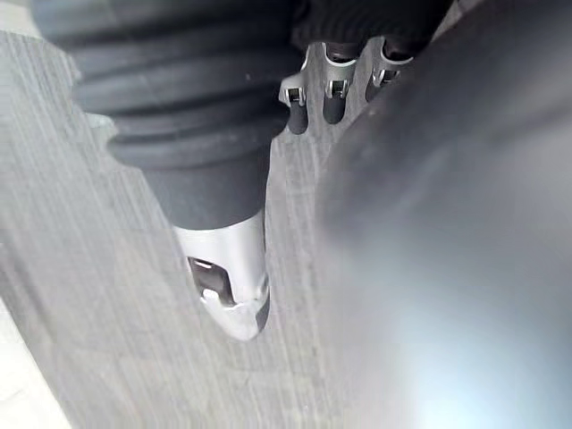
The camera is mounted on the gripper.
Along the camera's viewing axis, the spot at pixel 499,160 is 7.2 cm out.
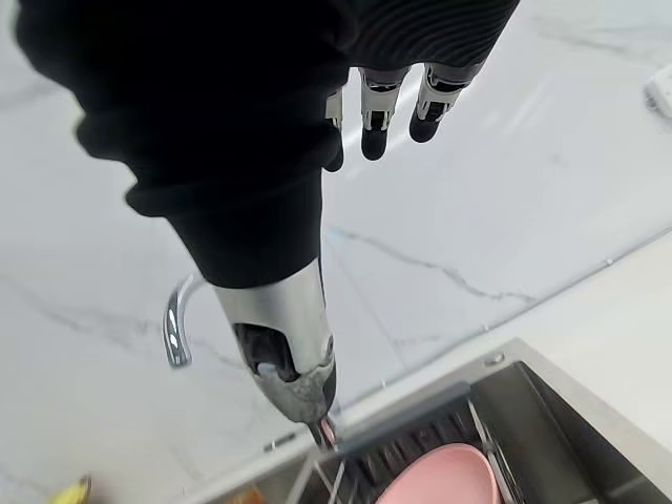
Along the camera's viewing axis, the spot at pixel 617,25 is 47.5 cm out.
